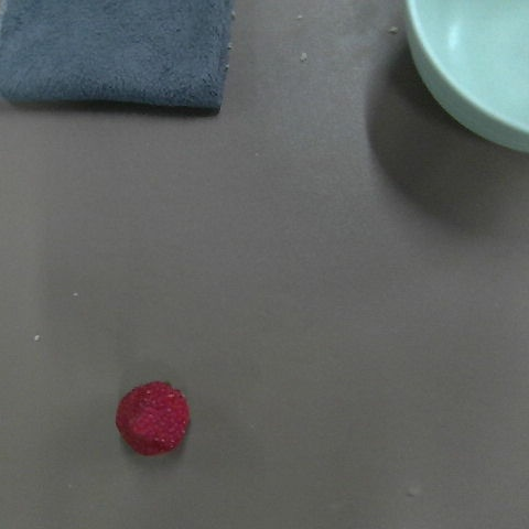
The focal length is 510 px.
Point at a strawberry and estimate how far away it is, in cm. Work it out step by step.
Position in the image: (153, 419)
Endpoints: (122, 435), (187, 402)
Span in pixels = √((187 - 122)² + (435 - 402)²) = 73 px
True span ≈ 3.1 cm
Distance = focal length × true span / span in pixels = 510 × 3.1 / 73 = 21.7 cm
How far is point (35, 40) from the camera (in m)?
0.263
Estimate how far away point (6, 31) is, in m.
0.265
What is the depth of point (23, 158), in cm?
27.0
